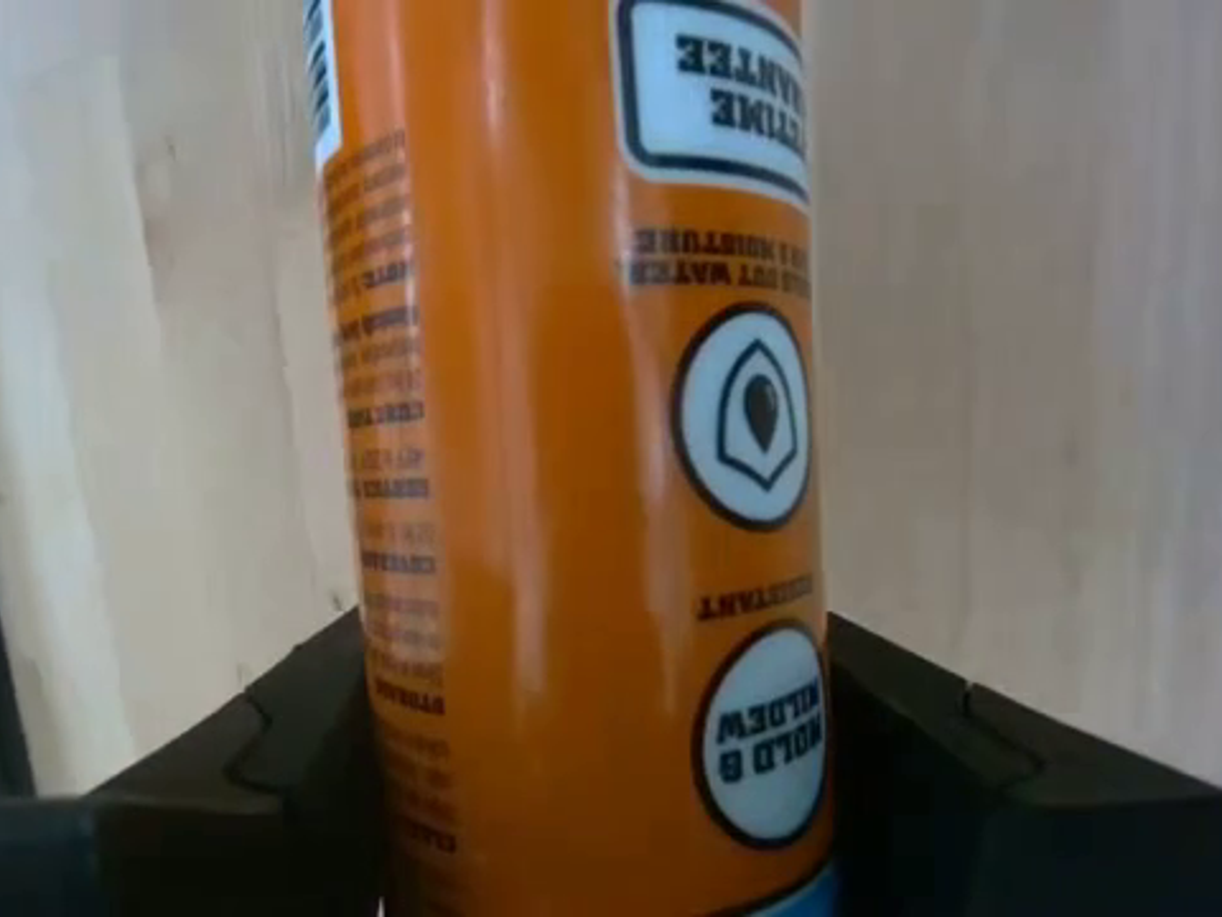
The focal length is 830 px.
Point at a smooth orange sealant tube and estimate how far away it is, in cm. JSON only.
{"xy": [563, 138], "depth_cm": 6.5}
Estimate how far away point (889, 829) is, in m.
0.070
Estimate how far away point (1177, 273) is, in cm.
14.2
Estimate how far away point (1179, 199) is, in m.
0.140
